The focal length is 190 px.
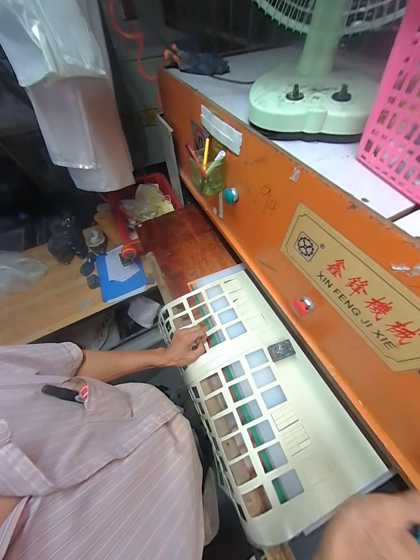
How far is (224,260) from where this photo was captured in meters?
0.738

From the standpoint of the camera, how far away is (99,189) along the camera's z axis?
0.623 m

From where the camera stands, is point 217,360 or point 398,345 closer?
point 398,345

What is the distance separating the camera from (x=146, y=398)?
0.379 metres

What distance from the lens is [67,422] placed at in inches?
8.99

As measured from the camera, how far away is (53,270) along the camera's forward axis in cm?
100.7

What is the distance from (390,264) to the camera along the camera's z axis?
0.725ft

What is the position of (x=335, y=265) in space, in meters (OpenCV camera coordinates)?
(0.197, -0.023, 0.294)

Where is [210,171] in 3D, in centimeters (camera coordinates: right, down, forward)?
(0.1, -28.0, 48.1)

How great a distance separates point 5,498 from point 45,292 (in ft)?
3.490

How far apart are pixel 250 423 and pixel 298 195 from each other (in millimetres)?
490

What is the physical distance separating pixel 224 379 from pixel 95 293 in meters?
0.778

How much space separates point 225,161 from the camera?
18.06 inches

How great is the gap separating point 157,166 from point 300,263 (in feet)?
4.445

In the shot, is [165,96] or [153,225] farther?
[153,225]

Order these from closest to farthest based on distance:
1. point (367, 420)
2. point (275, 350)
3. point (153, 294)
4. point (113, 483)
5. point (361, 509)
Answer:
point (113, 483)
point (361, 509)
point (367, 420)
point (275, 350)
point (153, 294)

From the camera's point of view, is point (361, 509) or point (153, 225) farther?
point (153, 225)

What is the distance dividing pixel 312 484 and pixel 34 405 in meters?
0.513

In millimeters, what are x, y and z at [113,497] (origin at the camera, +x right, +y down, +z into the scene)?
(-96, 215, 185)

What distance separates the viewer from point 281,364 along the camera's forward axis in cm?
49.5

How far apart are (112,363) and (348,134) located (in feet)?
2.111

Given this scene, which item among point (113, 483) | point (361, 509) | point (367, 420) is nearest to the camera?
point (113, 483)

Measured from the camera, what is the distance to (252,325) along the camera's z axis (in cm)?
55.1
